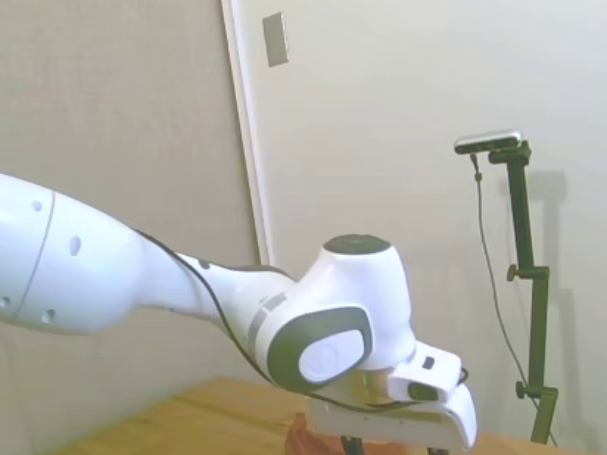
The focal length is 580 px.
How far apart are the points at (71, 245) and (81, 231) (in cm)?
1.4
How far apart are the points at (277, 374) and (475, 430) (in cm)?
24.0
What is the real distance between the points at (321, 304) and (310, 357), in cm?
5.3
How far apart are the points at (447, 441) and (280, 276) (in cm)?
26.3
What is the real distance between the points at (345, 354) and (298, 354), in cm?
4.9
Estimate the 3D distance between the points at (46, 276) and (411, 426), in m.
0.426
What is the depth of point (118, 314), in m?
0.467
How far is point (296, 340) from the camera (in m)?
0.542
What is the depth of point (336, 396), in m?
0.691
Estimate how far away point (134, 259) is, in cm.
46.2
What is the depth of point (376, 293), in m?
0.573
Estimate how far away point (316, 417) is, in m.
0.723
